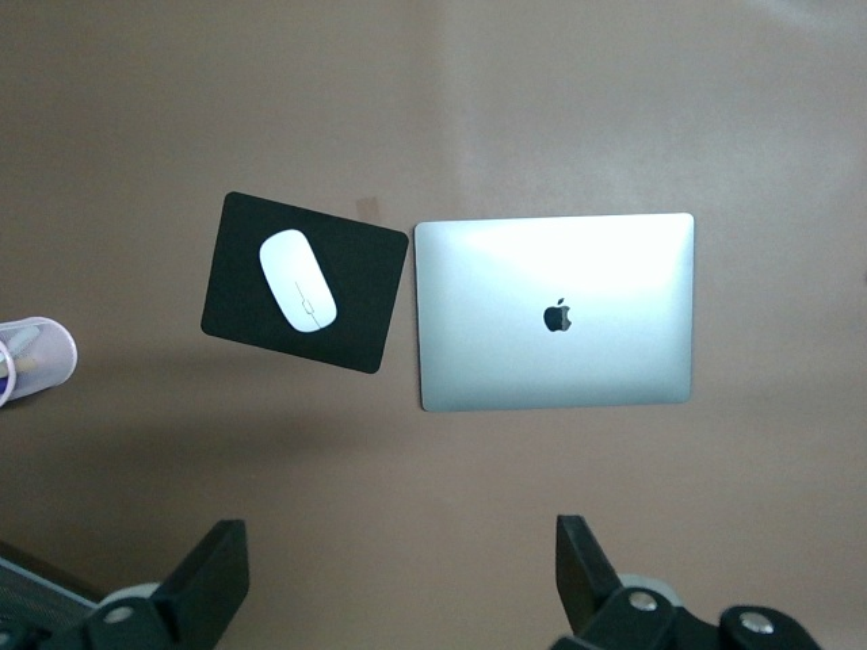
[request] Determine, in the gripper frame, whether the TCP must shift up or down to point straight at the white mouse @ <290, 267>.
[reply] up
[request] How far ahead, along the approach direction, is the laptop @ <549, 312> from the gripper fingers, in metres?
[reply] 0.421
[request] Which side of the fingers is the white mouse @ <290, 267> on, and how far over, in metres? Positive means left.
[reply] 0.147
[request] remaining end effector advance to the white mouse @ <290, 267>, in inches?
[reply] 15.9
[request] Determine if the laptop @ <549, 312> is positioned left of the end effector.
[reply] no
